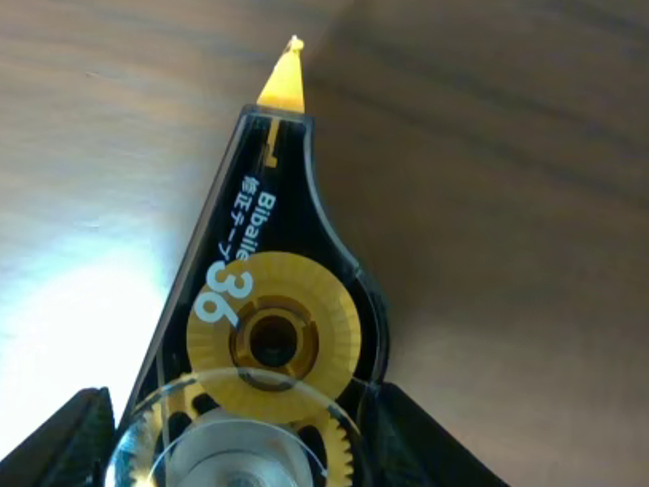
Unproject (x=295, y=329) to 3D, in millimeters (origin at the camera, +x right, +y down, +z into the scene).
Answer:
(-5, 14, 85)

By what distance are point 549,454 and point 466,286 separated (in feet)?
0.154

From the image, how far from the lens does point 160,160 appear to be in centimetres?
11.1

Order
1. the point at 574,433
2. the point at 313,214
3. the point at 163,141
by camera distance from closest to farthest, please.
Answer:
the point at 313,214, the point at 163,141, the point at 574,433

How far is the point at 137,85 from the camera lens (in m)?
0.108

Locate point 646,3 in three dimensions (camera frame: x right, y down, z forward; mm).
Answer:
(62, -47, 110)

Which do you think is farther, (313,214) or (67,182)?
(67,182)

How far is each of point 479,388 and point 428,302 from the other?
25mm

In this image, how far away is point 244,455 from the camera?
0.255 feet

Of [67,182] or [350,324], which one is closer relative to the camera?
[350,324]

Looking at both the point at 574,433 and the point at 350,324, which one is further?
the point at 574,433

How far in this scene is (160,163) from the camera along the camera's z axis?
0.112 metres

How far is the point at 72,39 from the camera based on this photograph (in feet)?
0.343

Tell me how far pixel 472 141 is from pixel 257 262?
5.7 cm

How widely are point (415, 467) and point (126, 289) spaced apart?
0.248 ft

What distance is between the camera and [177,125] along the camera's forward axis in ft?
0.361

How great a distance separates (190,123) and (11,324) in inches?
2.65

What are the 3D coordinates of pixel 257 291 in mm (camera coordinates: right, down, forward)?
(-11, 8, 84)

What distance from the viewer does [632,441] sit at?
0.434 feet

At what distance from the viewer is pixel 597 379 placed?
12.8 cm

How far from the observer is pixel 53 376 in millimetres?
122

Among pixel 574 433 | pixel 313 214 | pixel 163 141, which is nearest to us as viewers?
pixel 313 214
